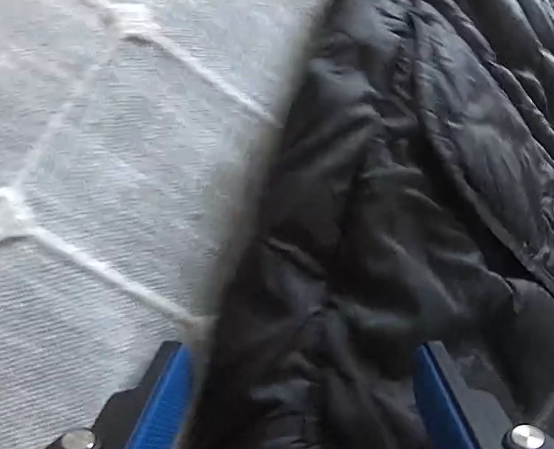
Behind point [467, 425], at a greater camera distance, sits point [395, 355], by 6.0 centimetres.
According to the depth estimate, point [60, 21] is 11.5 centimetres from the camera.
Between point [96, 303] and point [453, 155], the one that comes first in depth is point [96, 303].
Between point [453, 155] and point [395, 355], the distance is 7.5 centimetres.
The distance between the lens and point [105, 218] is 11.8 centimetres.
